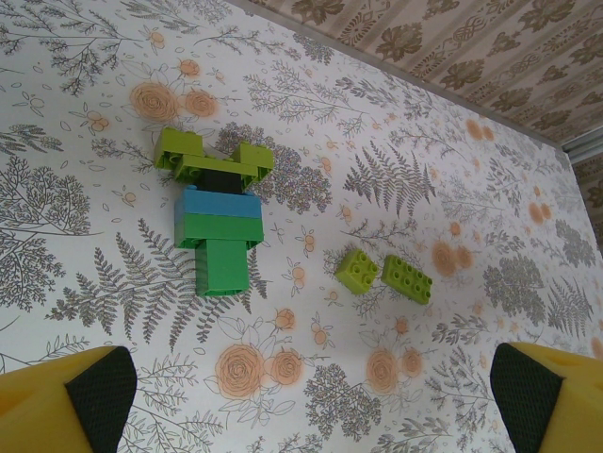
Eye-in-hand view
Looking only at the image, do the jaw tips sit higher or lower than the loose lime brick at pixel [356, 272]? In the image, the jaw tips appear lower than the loose lime brick at pixel [356, 272].
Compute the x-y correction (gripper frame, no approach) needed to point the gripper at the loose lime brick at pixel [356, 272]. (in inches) You'd move 1.9in to the right and 4.8in down.
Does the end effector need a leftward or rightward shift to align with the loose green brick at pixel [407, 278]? Confirmed: right.
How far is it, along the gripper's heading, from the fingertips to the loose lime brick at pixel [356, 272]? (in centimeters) 23.1cm in the pointing direction.
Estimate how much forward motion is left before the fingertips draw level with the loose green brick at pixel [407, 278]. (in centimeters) 26.3cm or so.
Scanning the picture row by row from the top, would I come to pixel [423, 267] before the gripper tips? Yes.
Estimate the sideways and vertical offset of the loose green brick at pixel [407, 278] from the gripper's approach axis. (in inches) It's 4.3in to the right and 5.9in down.
